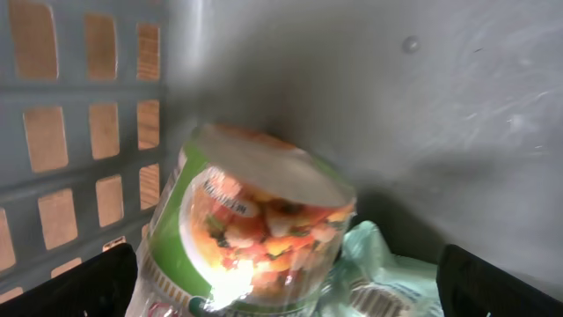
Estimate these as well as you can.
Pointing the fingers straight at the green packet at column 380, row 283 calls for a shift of 41 millimeters right and 25 millimeters down.
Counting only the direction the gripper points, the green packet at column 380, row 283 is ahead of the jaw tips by 12 millimeters.
